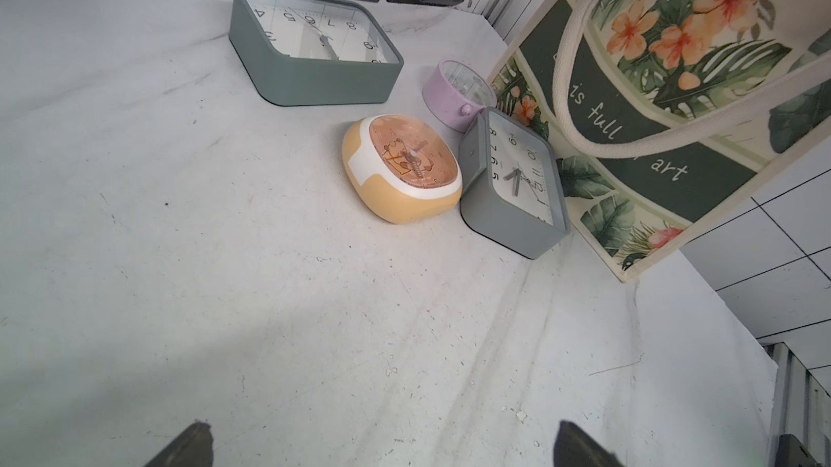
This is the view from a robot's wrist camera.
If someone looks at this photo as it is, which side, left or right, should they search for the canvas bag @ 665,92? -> Right
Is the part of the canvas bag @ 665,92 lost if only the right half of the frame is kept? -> No
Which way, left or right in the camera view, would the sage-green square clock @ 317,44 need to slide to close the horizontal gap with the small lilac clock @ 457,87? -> Right
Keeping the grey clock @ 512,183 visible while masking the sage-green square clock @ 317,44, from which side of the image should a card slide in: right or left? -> Left
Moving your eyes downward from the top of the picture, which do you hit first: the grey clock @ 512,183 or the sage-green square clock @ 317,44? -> The sage-green square clock
